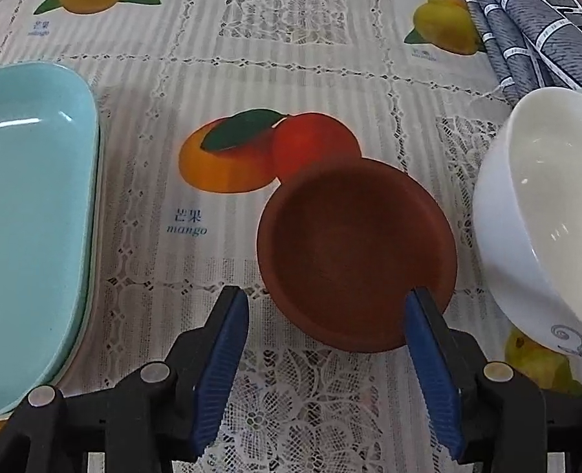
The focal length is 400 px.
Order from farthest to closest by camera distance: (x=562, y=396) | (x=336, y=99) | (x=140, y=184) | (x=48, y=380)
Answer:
1. (x=336, y=99)
2. (x=140, y=184)
3. (x=48, y=380)
4. (x=562, y=396)

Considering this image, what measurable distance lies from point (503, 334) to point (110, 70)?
238 mm

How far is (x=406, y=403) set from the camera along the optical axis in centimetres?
14.4

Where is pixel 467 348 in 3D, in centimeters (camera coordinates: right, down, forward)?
(4.1, 2.7, 8.6)

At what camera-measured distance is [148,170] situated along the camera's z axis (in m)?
0.169

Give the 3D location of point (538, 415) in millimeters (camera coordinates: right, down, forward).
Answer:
(46, 36, 60)

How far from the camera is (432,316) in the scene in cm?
9.8

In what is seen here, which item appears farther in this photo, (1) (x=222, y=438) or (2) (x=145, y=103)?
(2) (x=145, y=103)

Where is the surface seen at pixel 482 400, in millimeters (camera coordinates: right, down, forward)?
(39, 35, 72)

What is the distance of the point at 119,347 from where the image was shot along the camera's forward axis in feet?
0.457

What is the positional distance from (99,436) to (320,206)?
10.8cm

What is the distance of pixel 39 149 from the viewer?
0.150 m

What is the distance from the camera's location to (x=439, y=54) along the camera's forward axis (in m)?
0.225

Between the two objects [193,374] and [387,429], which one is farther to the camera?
[387,429]

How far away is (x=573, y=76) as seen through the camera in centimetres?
16.7

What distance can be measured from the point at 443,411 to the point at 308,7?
0.781ft

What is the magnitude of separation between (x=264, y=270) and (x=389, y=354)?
64 millimetres

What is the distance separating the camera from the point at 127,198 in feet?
0.534

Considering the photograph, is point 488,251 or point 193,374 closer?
point 193,374

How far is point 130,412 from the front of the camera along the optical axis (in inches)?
2.69

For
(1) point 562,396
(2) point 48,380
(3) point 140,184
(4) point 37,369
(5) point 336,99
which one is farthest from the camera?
(5) point 336,99

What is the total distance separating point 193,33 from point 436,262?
180 millimetres

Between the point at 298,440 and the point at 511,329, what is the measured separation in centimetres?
10.7
